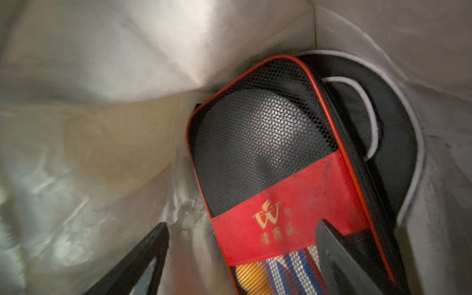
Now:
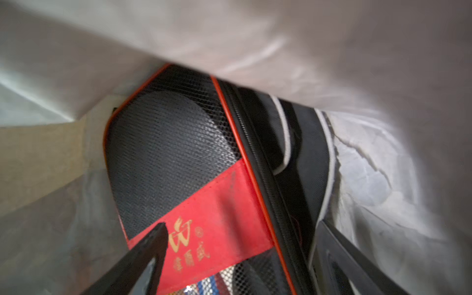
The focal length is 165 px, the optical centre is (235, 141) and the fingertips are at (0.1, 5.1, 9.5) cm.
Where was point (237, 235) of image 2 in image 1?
[328, 216]
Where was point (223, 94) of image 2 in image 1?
[319, 89]
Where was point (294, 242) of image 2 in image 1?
[386, 224]
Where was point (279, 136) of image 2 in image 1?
[363, 129]
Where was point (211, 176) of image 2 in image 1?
[303, 165]
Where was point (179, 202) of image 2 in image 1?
[268, 186]
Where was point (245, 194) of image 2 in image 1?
[340, 181]
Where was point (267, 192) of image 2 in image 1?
[363, 179]
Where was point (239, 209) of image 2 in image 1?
[332, 194]
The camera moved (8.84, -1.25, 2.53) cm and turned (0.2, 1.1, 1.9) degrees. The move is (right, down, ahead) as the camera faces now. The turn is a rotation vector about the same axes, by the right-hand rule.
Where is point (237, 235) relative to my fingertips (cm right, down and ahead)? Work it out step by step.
Match in image 1: (328, 216)
Lens distortion: small
Without the rotation = (328, 216) rotated by (-0.2, -1.1, -1.9) degrees = (326, 213)
Shift in x = 326 - 237 = 89 px
Pixels from centre = 326 - 235 = 91 px
Depth = (focal length * move right - pixels from centre * move ahead) / shift = (165 * 8.84 - 91 * 2.53) / 89 = (1458.6 - 230.23) / 89 = 1228.37 / 89 = 13.8 cm
Right of the camera ≈ 0.1 cm
Down from the camera ≈ 7.4 cm
Offset = (right, down, depth) - fingertips = (0.1, 7.4, 13.8) - (0.1, 5.1, 9.5) = (0.0, 2.3, 4.3) cm
Between the fingers? no
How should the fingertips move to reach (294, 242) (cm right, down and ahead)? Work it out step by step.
Match in image 1: (386, 224)
Lens distortion: small
Without the rotation = (386, 224) rotated by (-0.2, -1.1, -1.9) degrees = (383, 218)
Shift in x = 383 - 294 = 89 px
Pixels from centre = 383 - 235 = 148 px
Depth = (focal length * move right - pixels from centre * move ahead) / shift = (165 * 8.84 - 148 * 2.53) / 89 = (1458.6 - 374.44) / 89 = 1084.16 / 89 = 12.2 cm
Right of the camera ≈ 4.3 cm
Down from the camera ≈ 6.9 cm
Offset = (right, down, depth) - fingertips = (4.3, 6.9, 12.2) - (0.1, 5.1, 9.5) = (4.2, 1.8, 2.7) cm
Between the fingers? no
